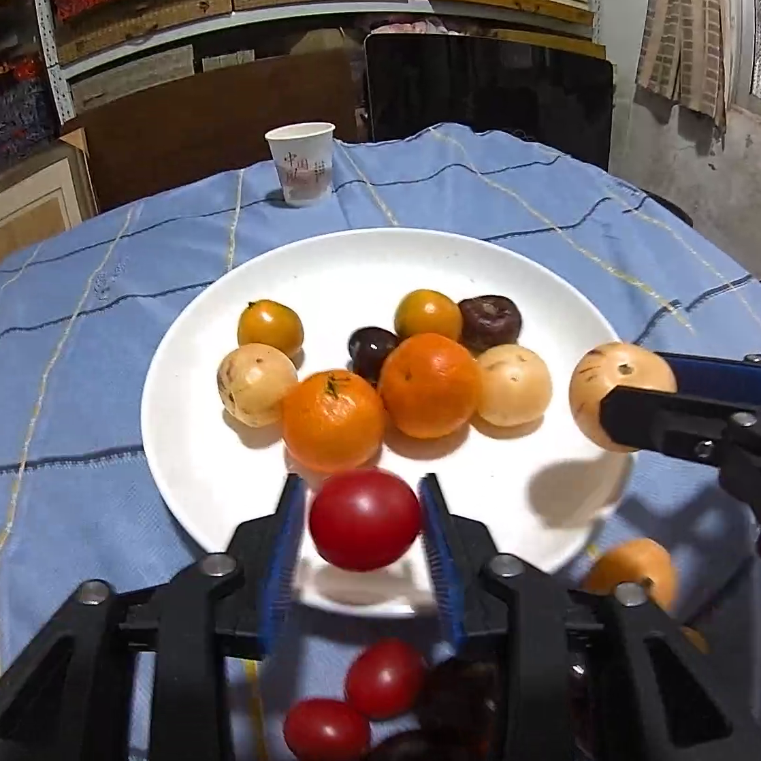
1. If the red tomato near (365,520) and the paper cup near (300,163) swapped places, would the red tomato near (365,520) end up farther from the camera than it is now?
yes
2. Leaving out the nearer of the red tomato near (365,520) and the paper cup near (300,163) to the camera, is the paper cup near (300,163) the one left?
yes
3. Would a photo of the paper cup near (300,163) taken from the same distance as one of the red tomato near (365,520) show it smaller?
no
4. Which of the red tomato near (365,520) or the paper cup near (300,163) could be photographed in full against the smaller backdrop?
the red tomato
